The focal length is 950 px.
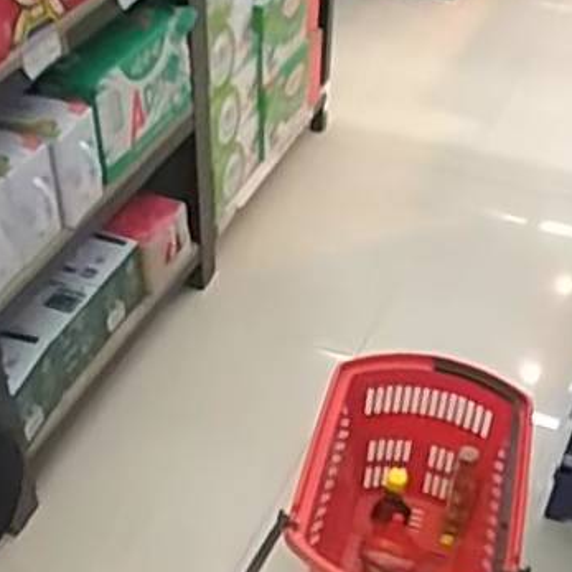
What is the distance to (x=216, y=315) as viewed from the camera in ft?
6.729

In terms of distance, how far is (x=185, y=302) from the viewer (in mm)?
2077

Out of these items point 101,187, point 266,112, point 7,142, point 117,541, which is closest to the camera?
point 7,142

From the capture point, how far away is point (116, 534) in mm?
1892

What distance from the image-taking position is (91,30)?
1511 mm

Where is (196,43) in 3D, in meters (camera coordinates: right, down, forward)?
(-0.164, -0.435, 1.743)

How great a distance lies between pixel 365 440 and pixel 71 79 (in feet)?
2.436

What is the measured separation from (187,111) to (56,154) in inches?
15.17

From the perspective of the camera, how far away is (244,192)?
215.3 centimetres

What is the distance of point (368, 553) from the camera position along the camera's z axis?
1.433m

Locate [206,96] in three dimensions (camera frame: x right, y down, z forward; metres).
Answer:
(-0.156, -0.363, 1.856)

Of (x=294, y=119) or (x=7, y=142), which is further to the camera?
(x=294, y=119)

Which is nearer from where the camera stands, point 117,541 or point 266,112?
point 117,541

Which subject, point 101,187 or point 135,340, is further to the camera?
point 135,340

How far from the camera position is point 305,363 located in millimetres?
2029

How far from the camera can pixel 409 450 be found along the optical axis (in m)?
1.593

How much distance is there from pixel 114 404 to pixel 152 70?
0.741m

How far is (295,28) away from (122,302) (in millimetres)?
730

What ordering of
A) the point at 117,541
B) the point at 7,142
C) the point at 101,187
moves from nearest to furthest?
1. the point at 7,142
2. the point at 101,187
3. the point at 117,541

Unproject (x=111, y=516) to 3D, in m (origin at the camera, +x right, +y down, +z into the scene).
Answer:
(-0.362, 0.478, 1.909)

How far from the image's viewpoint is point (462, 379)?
4.949 ft

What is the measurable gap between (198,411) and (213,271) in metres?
0.312

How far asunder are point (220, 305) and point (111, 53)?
27.11 inches
